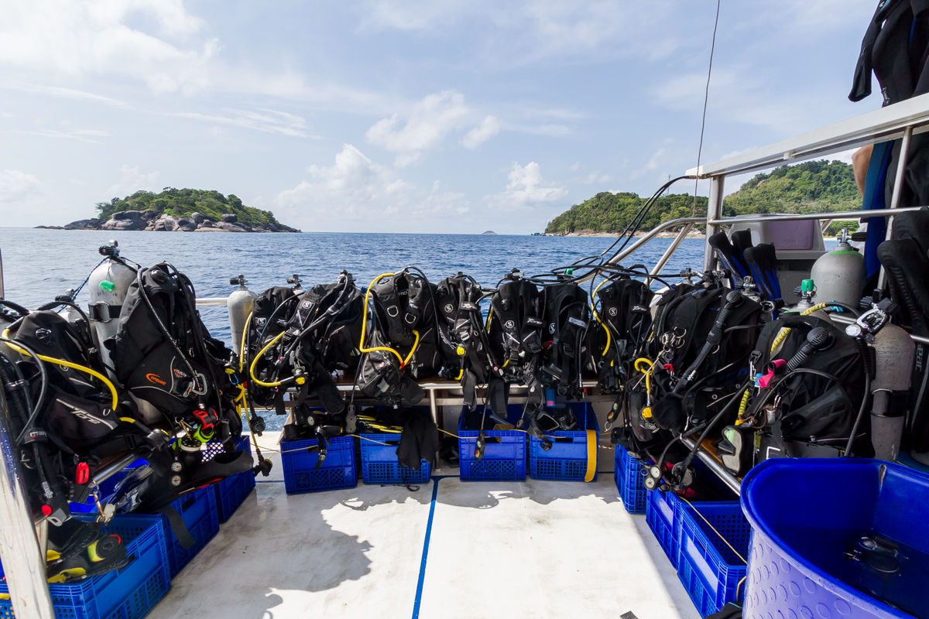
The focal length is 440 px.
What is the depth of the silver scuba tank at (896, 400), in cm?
126.7
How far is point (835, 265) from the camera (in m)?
1.850
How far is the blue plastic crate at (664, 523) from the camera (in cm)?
202.7
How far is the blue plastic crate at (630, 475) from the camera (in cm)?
231.8
